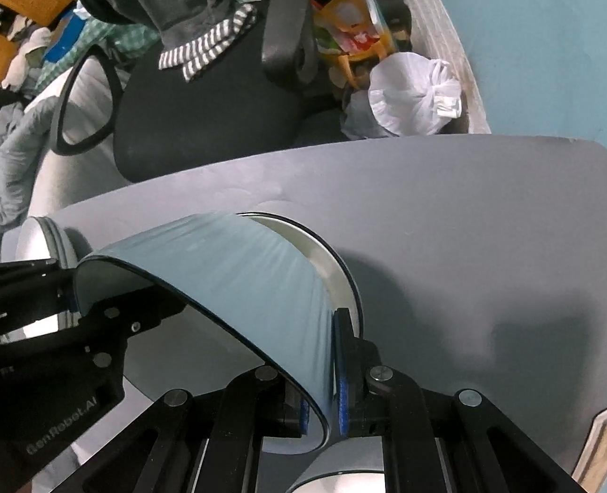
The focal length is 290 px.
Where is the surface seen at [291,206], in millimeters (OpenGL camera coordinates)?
(-8, 27, -195)

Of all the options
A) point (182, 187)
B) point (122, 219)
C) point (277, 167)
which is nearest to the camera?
point (277, 167)

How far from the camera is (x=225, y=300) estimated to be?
72mm

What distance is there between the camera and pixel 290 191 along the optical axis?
195 millimetres

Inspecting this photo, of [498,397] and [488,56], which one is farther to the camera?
[488,56]

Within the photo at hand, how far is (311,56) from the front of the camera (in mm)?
415

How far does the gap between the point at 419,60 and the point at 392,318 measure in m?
0.522

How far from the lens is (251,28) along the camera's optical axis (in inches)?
17.72

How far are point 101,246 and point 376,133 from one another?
0.560 m

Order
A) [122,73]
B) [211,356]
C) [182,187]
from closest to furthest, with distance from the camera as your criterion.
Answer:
[211,356]
[182,187]
[122,73]

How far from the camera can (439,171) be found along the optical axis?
0.168 meters

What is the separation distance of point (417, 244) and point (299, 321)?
0.115 metres

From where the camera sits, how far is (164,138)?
19.70 inches

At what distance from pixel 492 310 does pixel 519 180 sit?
8.9 centimetres

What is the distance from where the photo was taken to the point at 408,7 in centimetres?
64.7

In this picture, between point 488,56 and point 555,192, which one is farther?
point 488,56

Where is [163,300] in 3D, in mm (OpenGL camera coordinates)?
(-63, -24, -119)

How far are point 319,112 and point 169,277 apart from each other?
79.5 cm

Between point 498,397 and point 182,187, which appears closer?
point 498,397

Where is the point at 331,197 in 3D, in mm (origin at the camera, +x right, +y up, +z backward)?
(18, 32, -187)

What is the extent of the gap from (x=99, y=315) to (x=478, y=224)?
20.7 centimetres

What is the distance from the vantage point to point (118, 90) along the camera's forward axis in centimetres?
54.8

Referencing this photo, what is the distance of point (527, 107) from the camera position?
25.9 centimetres
